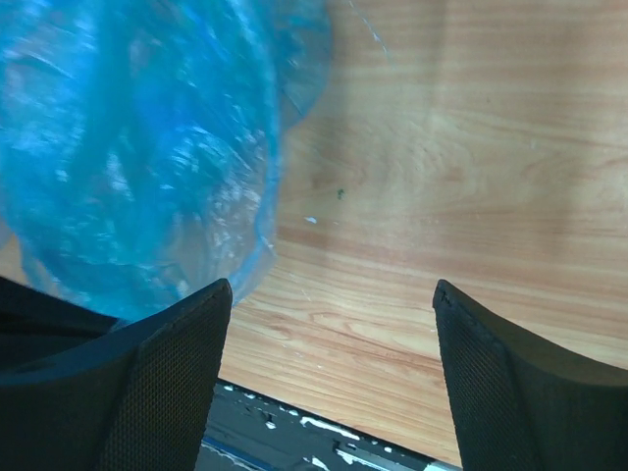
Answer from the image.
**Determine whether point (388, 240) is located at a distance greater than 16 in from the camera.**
no

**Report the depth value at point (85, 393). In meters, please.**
0.07 m

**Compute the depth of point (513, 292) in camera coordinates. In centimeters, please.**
20 cm

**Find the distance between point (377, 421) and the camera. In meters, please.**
0.26 m

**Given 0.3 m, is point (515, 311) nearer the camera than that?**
yes

